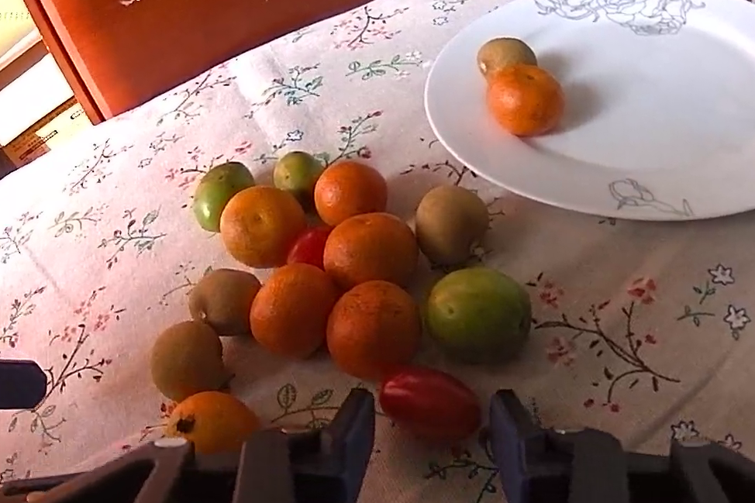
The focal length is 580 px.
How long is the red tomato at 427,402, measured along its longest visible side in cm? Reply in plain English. Physically, the red tomato at 427,402 is about 3.0 centimetres in length.
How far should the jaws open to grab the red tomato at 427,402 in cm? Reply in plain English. Width-wise, the red tomato at 427,402 comes in at 2.0 centimetres.
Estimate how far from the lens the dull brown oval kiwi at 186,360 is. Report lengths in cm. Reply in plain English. Measured from the camera, the dull brown oval kiwi at 186,360 is 18.1 centimetres away.
